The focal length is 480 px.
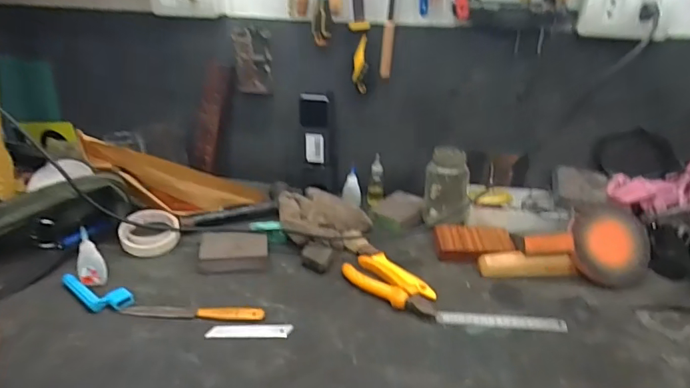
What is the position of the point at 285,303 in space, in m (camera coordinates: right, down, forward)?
(-0.081, 0.149, 0.658)

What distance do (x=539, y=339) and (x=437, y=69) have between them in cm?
46.6

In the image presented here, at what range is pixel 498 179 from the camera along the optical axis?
0.833 meters

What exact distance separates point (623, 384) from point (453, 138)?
466mm

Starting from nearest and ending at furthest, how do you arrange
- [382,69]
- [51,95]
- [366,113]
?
[382,69], [366,113], [51,95]

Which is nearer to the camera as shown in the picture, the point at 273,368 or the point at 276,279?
the point at 273,368

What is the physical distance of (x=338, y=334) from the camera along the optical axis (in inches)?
24.03

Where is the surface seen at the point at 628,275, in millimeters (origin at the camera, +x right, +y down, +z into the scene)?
(416, 119, 708)

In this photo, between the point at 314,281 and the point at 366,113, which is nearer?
the point at 314,281

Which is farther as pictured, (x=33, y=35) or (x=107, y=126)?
(x=107, y=126)

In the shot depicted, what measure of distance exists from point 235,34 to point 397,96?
0.978 feet

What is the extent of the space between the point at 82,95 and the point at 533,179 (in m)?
0.901

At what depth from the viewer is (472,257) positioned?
2.466 ft

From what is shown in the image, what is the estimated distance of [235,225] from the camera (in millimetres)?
820

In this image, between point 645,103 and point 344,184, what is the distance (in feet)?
1.724

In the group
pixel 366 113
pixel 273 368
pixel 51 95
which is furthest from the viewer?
pixel 51 95

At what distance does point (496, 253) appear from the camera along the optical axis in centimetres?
73.4

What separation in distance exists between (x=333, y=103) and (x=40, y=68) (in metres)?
0.586

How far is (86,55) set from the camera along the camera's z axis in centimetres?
94.4

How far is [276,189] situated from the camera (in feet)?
2.970

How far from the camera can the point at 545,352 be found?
0.589 meters

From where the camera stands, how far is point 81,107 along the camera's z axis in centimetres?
100.1

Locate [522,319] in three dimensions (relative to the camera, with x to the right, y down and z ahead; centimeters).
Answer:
(23.6, 16.7, 64.1)
